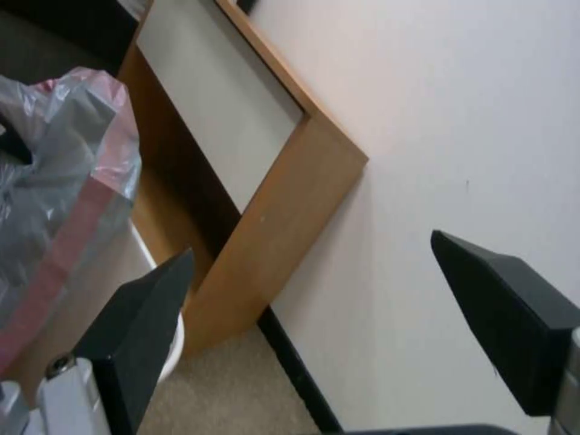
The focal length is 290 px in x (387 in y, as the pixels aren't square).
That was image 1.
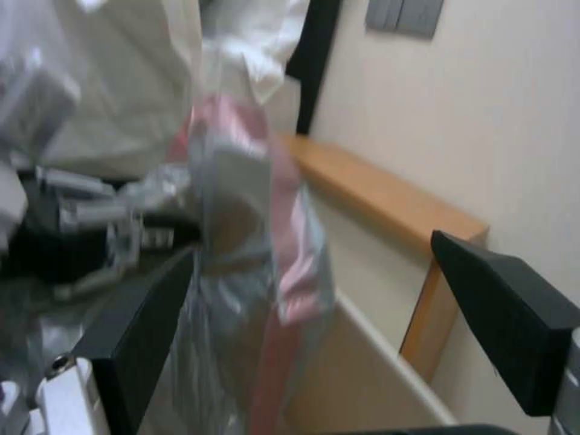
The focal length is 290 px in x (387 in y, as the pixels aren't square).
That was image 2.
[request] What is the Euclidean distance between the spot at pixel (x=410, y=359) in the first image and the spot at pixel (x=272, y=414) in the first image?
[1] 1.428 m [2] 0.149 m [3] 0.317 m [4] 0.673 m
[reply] [3] 0.317 m
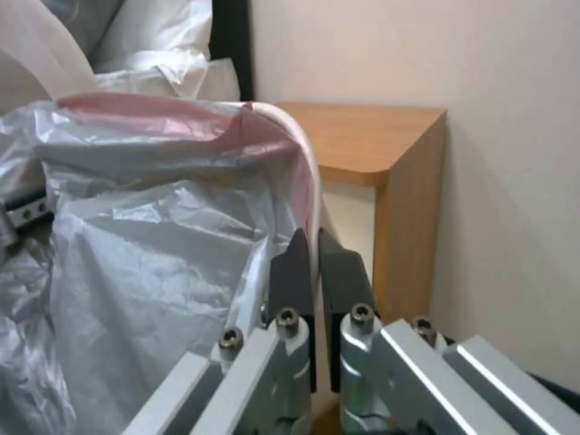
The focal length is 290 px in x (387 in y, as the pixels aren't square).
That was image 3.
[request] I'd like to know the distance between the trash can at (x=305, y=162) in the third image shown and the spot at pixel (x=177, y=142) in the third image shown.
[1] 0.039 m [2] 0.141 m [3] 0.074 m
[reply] [3] 0.074 m
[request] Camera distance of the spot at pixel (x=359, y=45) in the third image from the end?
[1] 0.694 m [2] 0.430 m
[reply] [1] 0.694 m
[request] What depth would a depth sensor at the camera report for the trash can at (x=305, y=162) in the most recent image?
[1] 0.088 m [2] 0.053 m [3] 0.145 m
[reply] [3] 0.145 m
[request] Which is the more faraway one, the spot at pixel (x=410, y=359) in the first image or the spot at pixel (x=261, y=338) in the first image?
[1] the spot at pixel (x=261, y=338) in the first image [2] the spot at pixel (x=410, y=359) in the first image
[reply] [1] the spot at pixel (x=261, y=338) in the first image
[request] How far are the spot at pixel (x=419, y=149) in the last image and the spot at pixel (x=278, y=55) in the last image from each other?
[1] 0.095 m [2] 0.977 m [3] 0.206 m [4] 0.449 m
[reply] [4] 0.449 m
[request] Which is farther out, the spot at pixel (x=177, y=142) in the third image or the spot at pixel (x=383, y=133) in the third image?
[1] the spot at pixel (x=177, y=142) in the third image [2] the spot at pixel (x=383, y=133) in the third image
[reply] [2] the spot at pixel (x=383, y=133) in the third image
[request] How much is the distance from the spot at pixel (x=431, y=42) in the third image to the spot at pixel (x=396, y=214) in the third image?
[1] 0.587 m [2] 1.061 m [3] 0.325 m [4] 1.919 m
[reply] [3] 0.325 m
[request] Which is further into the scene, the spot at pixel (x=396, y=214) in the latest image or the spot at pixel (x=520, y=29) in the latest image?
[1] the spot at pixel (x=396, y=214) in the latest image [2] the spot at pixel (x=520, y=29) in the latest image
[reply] [2] the spot at pixel (x=520, y=29) in the latest image
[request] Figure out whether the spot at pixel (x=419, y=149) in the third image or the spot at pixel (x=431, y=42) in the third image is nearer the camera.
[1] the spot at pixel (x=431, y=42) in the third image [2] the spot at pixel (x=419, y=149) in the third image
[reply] [2] the spot at pixel (x=419, y=149) in the third image
